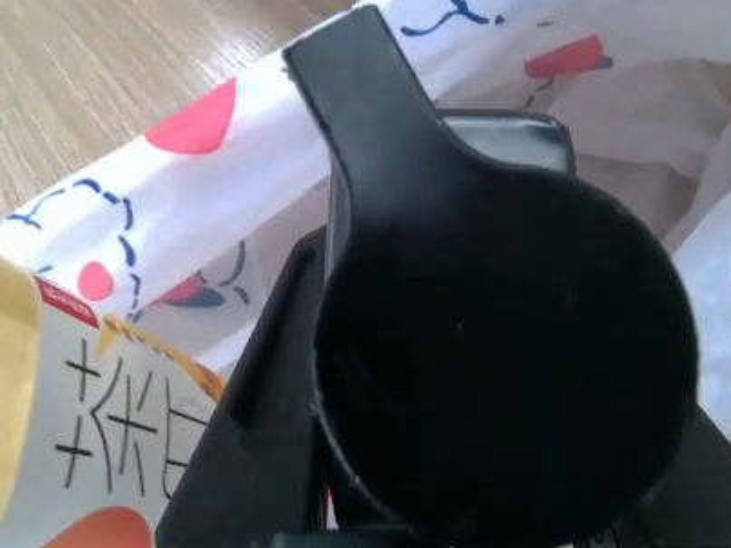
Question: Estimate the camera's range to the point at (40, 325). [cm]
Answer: Depth: 9.9 centimetres.

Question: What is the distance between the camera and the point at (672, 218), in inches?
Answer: Roughly 7.8 inches.

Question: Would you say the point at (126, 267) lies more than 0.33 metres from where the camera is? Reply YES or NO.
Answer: NO

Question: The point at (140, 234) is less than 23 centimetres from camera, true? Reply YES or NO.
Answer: YES

